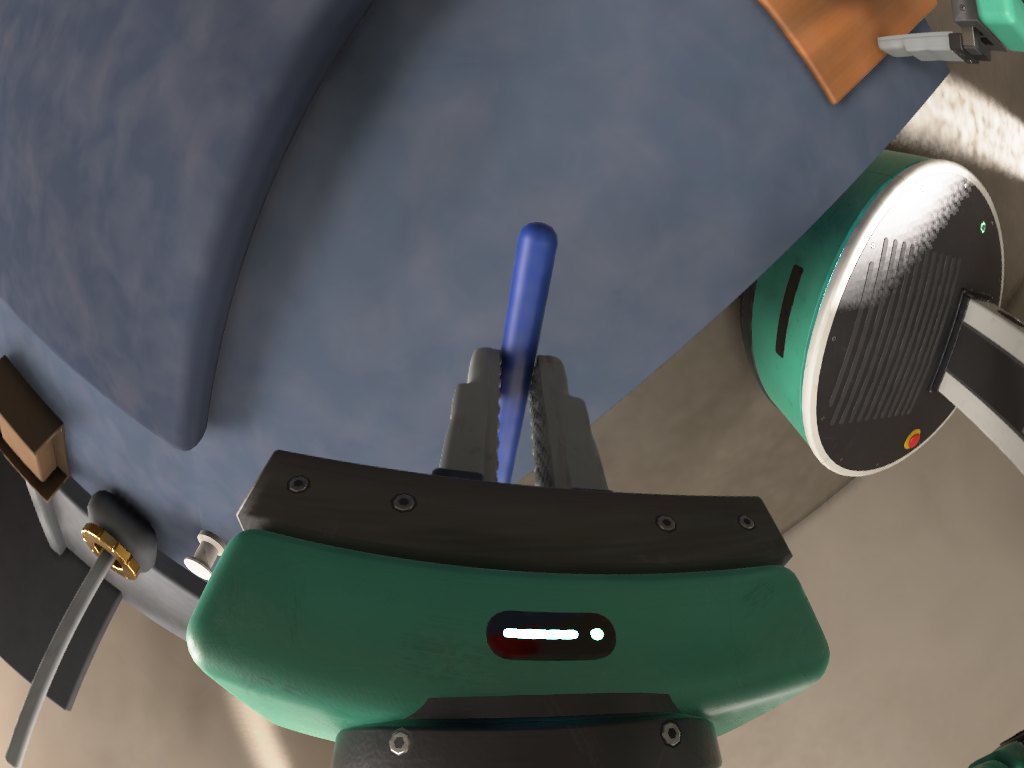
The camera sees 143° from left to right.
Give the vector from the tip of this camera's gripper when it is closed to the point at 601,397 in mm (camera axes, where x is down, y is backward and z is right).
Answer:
(14, -136, 65)

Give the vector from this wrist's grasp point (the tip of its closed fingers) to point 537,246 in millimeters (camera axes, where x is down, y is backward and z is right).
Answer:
(-42, 33, 7)

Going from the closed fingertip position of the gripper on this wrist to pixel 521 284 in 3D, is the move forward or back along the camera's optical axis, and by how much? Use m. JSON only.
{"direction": "back", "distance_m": 0.025}

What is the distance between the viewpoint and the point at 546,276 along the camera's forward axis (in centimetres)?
13.9

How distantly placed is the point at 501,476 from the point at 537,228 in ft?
0.361

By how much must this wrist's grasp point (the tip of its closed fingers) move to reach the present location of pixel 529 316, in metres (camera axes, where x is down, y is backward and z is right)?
(-0.020, 0.019, 0.005)

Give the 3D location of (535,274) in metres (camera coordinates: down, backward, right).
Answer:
(-0.038, -0.137, 0.008)

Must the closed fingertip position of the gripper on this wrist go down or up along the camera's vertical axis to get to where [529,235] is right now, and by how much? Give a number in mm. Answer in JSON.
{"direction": "up", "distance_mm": 45}

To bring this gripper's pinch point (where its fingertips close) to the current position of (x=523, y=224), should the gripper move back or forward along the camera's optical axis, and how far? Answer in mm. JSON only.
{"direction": "forward", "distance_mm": 70}

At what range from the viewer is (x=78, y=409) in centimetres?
30.6

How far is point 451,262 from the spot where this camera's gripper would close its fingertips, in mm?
116

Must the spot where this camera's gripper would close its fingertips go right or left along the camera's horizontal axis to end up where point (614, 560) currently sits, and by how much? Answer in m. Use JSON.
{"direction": "right", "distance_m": 0.016}

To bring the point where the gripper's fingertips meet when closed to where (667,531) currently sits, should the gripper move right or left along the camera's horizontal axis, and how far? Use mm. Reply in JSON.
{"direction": "right", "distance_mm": 29}

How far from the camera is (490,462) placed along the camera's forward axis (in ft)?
0.336

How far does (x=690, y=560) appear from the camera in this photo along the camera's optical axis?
0.066 meters

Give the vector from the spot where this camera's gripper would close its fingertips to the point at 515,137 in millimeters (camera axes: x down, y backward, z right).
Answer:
(-138, -43, 1)

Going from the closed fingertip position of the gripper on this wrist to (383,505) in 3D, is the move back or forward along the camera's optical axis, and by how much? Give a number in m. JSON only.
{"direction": "back", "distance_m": 0.096}

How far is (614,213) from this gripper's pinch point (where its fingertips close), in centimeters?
13.5
